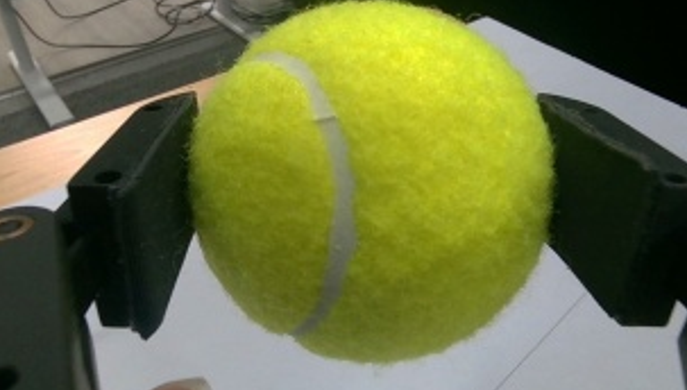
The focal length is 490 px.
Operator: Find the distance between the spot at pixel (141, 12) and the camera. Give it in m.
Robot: 2.156 meters
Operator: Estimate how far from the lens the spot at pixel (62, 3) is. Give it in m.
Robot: 2.144 meters
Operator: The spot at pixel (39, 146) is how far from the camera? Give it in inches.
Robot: 16.7 inches
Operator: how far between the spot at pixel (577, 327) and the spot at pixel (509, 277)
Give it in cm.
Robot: 25.6 centimeters
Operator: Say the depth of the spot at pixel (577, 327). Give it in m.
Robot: 0.312 meters
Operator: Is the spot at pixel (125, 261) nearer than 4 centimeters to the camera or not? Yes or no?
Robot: no
